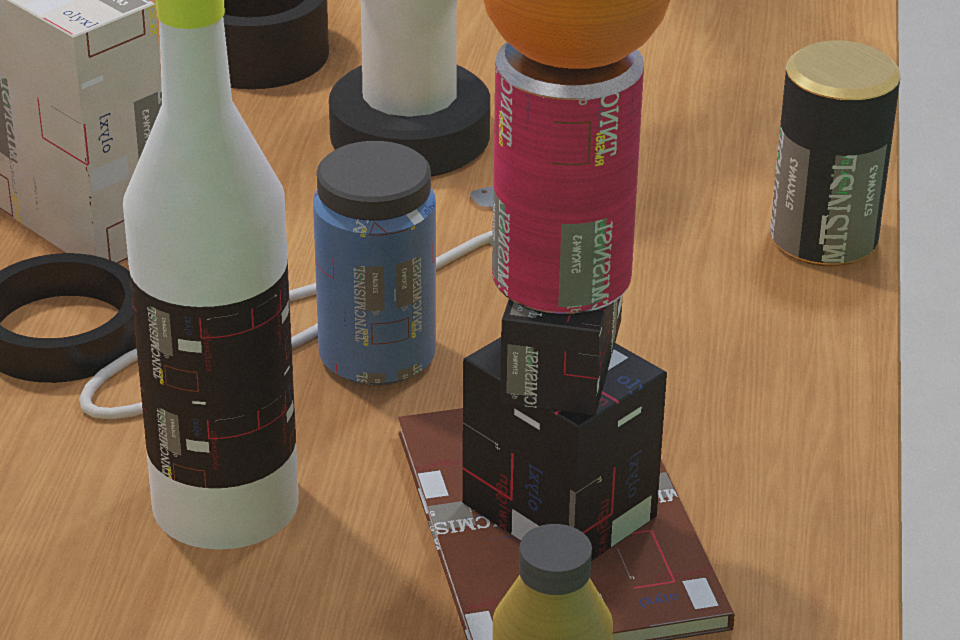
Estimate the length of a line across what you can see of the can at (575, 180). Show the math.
Real size ~ 6.5 cm
Opposite edges: (493, 176), (636, 184)
Size in the image = sqrt((636 - 493)**2 + (184 - 176)**2) = 143 px
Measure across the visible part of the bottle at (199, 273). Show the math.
Real size ~ 7.4 cm
Opposite edges: (130, 277), (287, 269)
Size in the image = sqrt((287 - 130)**2 + (277 - 269)**2) = 157 px
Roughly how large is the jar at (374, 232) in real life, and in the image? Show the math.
Real size ~ 13.4 cm
Opposite edges: (374, 141), (374, 384)
Size in the image = 384 - 141 = 243 px
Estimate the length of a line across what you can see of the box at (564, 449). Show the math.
Real size ~ 9.9 cm
Opposite edges: (463, 444), (660, 454)
Size in the image = sqrt((660 - 463)**2 + (454 - 444)**2) = 197 px
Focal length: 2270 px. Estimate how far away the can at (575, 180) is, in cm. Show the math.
Depth = focal length * real size / size in the image = 2270 * 6.5 / 143 = 103.2 cm
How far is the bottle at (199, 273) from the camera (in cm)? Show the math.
Depth = focal length * real size / size in the image = 2270 * 7.4 / 157 = 107.0 cm
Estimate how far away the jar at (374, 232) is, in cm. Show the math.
Depth = focal length * real size / size in the image = 2270 * 13.4 / 243 = 125.2 cm
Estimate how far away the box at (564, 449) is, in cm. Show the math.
Depth = focal length * real size / size in the image = 2270 * 9.9 / 197 = 114.1 cm
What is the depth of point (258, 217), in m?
1.052
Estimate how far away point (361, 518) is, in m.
1.170
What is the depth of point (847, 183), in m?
1.326
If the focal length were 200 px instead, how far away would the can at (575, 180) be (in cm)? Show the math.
Depth = focal length * real size / size in the image = 200 * 6.5 / 143 = 9.1 cm
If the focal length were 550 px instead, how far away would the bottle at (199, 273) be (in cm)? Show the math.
Depth = focal length * real size / size in the image = 550 * 7.4 / 157 = 25.9 cm
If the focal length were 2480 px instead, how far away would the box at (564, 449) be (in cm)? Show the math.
Depth = focal length * real size / size in the image = 2480 * 9.9 / 197 = 124.6 cm
